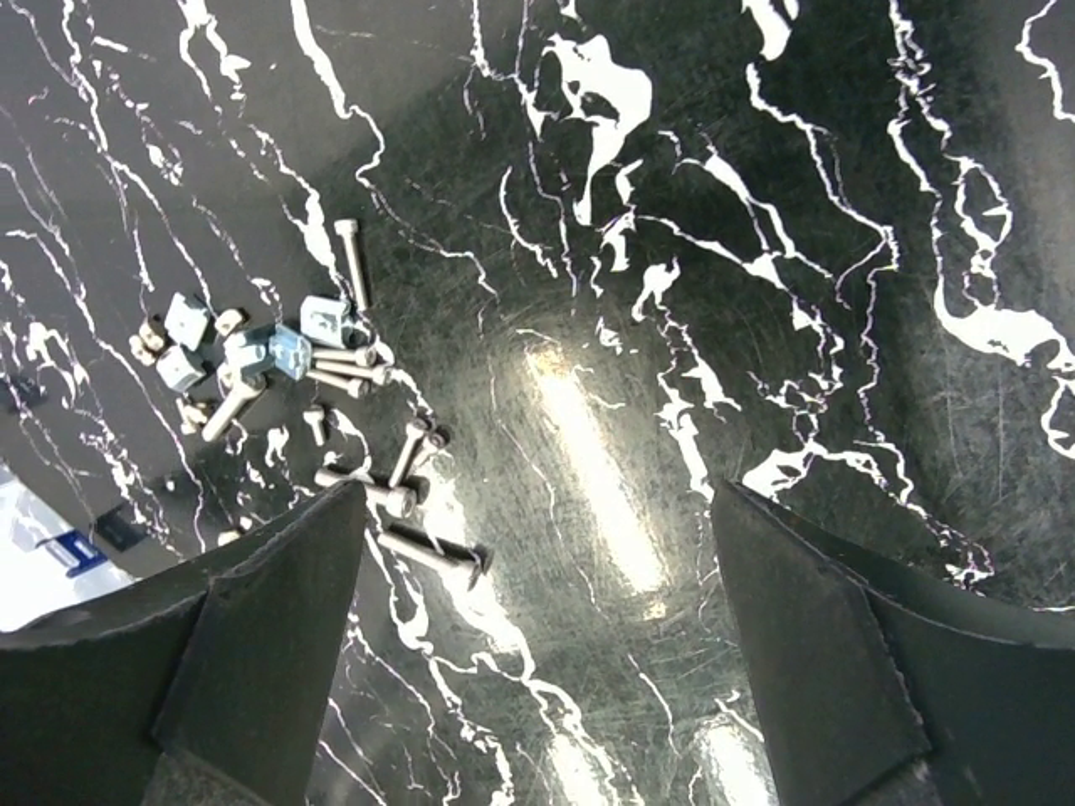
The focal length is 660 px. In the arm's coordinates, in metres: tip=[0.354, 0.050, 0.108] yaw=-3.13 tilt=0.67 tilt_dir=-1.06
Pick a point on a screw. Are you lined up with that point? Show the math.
Screw: at (247, 390)
Where the gripper would land if lowered straight down: (636, 391)
Gap right in the picture ≈ -0.168 m
Gap up in the picture ≈ -0.011 m
Picture right, in the arm's axes = (cos(yaw), sin(yaw)) = (cos(-3.13), sin(-3.13)) = (-1.000, -0.012)
Picture up, in the arm's axes = (-sin(yaw), cos(yaw)) = (0.012, -1.000)
Move = gap right × picture right + gap up × picture up = -0.168 × (-1.000, -0.012) + (-0.011) × (0.012, -1.000) = (0.168, 0.013) m
Target = tip + move = (0.354, 0.050) + (0.168, 0.013) = (0.522, 0.063) m
Length of the move = √(0.168² + 0.013²) = 0.169 m
Lined up (within 0.02 m)? 0.169 ≥ 0.02, so no
